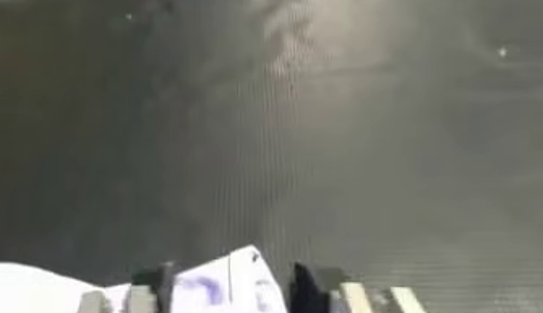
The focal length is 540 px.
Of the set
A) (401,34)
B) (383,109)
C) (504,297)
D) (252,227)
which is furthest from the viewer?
(401,34)

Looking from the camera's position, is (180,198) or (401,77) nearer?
(180,198)

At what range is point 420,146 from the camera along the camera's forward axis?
0.303 m

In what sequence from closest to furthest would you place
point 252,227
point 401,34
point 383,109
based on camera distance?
1. point 252,227
2. point 383,109
3. point 401,34

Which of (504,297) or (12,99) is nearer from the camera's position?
(504,297)

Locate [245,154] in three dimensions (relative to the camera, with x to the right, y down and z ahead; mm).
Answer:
(-16, -1, 302)

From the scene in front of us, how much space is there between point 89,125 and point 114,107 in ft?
0.073

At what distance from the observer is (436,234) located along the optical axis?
256 mm

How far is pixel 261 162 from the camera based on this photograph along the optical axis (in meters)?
0.296

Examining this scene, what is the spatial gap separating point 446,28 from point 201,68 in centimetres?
18.0

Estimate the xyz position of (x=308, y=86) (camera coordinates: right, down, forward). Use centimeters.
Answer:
(2.3, -4.5, 35.1)

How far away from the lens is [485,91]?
341 mm

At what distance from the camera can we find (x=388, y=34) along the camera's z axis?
399 mm

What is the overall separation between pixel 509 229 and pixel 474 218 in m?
0.016

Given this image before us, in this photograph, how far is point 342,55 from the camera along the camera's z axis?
380 mm

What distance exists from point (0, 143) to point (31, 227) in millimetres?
84

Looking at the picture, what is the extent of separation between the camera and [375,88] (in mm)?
347

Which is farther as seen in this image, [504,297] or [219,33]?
[219,33]

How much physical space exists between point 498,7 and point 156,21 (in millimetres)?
267

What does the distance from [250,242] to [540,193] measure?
144 millimetres

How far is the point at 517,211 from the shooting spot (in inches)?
10.47

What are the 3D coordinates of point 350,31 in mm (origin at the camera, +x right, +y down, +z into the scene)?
(57, -93, 403)

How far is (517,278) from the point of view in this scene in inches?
9.33
